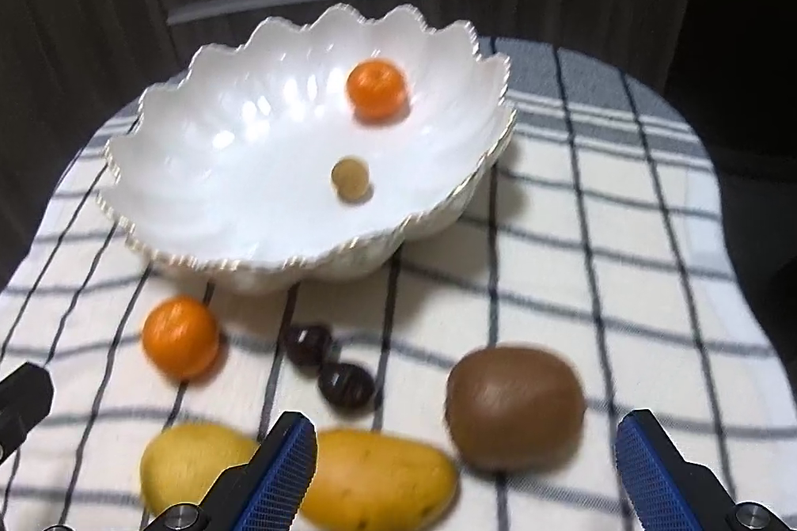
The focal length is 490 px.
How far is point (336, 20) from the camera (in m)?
0.371
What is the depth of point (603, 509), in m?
0.209
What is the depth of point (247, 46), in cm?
35.7
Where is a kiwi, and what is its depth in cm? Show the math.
Pixel: (515, 407)
Edges: (444, 409), (586, 409)
Span in the image = 586 - 444 = 142 px
Actual span ≈ 6.1 cm
Distance from the camera = focal length × actual span / span in the image = 490 × 6.1 / 142 = 21.0 cm
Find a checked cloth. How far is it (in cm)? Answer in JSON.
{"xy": [616, 296], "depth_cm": 28.2}
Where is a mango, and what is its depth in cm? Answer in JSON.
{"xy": [379, 482], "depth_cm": 18.5}
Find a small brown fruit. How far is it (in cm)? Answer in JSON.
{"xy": [351, 179], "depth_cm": 30.5}
